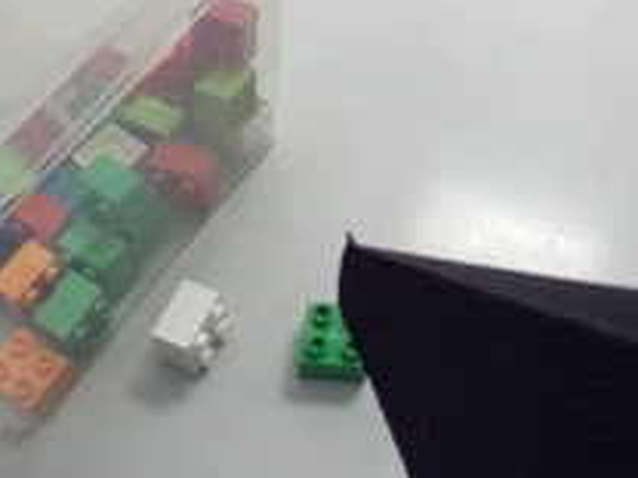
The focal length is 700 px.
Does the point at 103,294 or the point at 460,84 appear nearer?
the point at 103,294

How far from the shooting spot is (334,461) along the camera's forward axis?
1.009 feet

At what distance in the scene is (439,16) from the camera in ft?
1.519

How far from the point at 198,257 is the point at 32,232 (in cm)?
13.9

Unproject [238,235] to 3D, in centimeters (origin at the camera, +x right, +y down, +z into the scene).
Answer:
(-4.3, -0.2, 37.3)

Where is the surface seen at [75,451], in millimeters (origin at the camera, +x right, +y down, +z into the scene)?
(-107, 104, 307)

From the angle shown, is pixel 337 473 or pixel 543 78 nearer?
pixel 337 473

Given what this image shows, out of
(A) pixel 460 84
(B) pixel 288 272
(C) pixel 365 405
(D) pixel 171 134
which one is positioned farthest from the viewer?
(A) pixel 460 84

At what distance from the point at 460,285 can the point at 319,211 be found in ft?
0.981

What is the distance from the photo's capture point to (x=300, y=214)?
380 millimetres

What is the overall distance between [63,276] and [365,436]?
15.2 cm

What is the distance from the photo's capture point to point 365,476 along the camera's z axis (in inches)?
11.94

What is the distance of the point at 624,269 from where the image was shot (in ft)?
1.159

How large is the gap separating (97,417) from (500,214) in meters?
0.231

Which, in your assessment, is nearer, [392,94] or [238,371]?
[238,371]

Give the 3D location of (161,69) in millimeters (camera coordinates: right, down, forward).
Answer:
(-60, -65, 257)

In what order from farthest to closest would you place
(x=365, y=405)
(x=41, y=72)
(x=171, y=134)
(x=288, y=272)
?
(x=41, y=72), (x=288, y=272), (x=365, y=405), (x=171, y=134)

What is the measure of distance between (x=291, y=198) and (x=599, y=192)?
17.8cm

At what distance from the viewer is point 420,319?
90mm

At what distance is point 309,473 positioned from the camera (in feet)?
0.998

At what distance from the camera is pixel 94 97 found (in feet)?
0.667

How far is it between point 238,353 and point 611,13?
0.348 m

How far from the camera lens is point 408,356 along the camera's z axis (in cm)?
9.2
